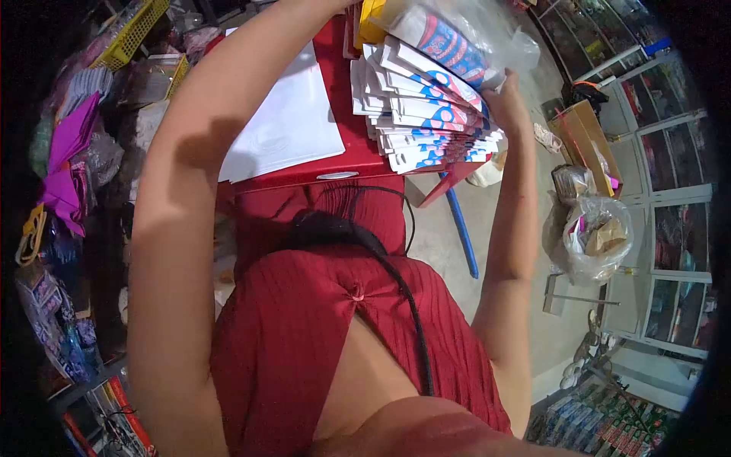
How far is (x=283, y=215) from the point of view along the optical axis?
0.46 m

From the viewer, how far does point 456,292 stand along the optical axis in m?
0.90

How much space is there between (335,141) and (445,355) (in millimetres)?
351

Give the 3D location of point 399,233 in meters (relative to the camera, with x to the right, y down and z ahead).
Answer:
(0.063, -0.003, 0.477)

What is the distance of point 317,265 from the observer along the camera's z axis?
0.729 feet

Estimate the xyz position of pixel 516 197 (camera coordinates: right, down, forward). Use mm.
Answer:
(203, -52, 274)

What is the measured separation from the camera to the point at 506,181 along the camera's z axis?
0.970 feet

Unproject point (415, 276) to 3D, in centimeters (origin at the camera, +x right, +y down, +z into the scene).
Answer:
(5.0, 4.4, 24.2)

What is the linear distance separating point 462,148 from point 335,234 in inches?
11.25

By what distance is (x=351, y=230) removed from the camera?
0.45 metres

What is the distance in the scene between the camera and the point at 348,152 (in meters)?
0.38

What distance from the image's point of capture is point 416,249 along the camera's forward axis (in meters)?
0.89

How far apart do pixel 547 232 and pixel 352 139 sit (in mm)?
1232

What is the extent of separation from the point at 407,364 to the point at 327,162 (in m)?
0.33

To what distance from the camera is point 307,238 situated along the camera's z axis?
0.45 metres

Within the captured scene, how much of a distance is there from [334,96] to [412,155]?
0.610 ft

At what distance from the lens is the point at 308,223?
1.478 feet
